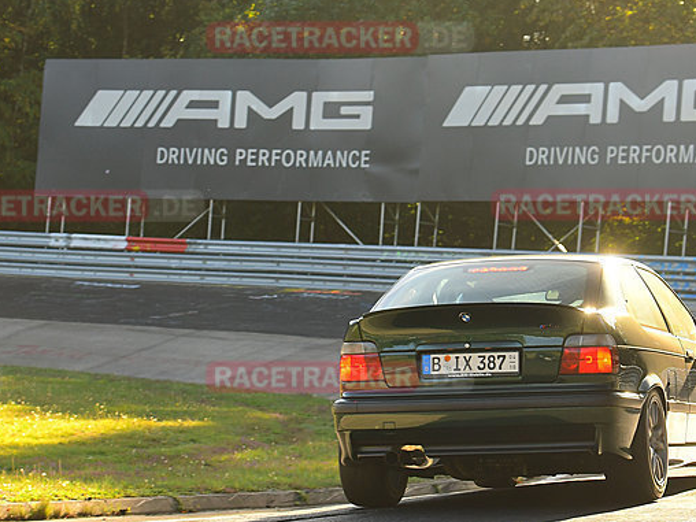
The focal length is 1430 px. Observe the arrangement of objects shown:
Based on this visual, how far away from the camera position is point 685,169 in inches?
1046

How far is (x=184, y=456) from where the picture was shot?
11.9 meters

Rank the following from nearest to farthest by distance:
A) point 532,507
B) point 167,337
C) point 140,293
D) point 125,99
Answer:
point 532,507, point 167,337, point 140,293, point 125,99

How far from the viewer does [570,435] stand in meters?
7.79

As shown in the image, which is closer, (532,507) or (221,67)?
(532,507)

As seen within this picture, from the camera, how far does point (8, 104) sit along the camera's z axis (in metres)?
39.0

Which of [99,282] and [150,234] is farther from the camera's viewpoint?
[150,234]

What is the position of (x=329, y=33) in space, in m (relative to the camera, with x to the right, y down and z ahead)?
(-0.48, -5.91, 36.94)

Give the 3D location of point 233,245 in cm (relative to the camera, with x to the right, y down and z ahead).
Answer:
(-234, -31, 2918)

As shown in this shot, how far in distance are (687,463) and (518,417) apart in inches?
75.2

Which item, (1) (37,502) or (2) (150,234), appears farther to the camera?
(2) (150,234)

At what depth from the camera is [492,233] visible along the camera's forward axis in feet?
119

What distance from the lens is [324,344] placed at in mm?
20707

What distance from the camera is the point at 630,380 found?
26.5 feet

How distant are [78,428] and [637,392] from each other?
22.0 ft

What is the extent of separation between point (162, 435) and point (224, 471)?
6.74 feet

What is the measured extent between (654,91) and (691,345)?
18.2 metres

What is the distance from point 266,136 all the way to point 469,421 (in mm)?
23461

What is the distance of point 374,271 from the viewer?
2779cm

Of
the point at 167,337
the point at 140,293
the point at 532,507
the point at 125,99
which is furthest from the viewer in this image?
the point at 125,99

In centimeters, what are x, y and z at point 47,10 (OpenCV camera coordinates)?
(-852, -711, 4027)

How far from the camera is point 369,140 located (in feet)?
98.3

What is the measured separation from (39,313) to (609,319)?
17967 millimetres
